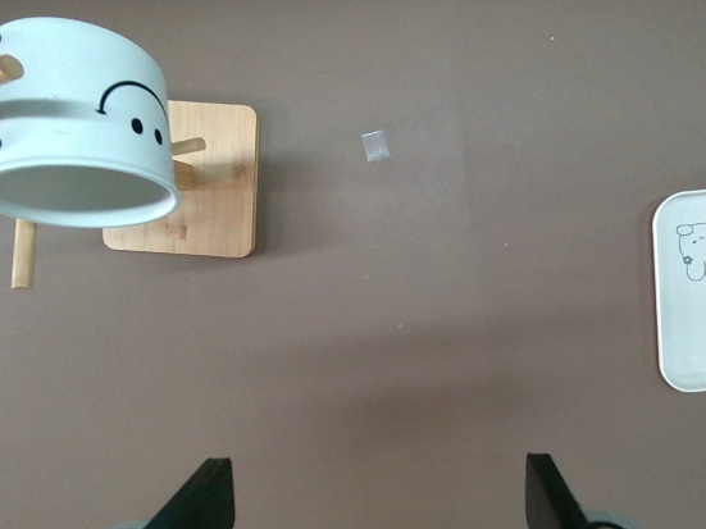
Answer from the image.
Q1. If the arm is centered on the wooden peg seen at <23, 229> and needs to be centered on the wooden block seen at <212, 223>, does it move right or left in the camera view?
A1. Right

Q2. To widen the gap between the wooden peg and the wooden block seen at <212, 223> by moving only the wooden block seen at <212, 223>, should it be shoved left or right in the image?
A2. Right

Q3. Judging sizes from this photo as if everything were the same distance away, would you underestimate or overestimate the size of the wooden peg relative to the wooden block seen at <212, 223>?
A3. Overestimate

Q4. To make the wooden peg as far from the camera as the wooden block seen at <212, 223>, which way would the wooden peg need to move, toward the camera or away from the camera?
A4. Away from the camera

